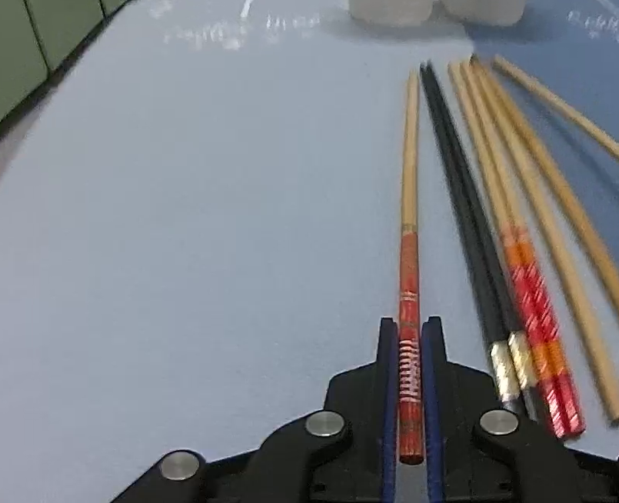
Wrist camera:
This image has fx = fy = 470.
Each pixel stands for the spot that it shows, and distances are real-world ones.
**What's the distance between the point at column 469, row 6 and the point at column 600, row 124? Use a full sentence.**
The point at column 469, row 6 and the point at column 600, row 124 sit about 15.0cm from each other.

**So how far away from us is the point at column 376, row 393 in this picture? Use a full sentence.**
The point at column 376, row 393 is at a depth of 8.6cm.

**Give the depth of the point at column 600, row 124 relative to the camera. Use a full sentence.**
From the lens, the point at column 600, row 124 is about 22.5cm away.

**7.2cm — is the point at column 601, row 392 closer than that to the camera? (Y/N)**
N

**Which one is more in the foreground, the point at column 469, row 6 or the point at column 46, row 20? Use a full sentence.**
Between the point at column 46, row 20 and the point at column 469, row 6, the nearer to the camera turns out to be the point at column 469, row 6.

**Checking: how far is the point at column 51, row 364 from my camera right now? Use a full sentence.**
Along the camera's viewing axis, the point at column 51, row 364 is 17.3cm out.

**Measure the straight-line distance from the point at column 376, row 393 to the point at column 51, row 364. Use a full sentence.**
distance from the point at column 376, row 393 to the point at column 51, row 364 is roughly 15.1cm

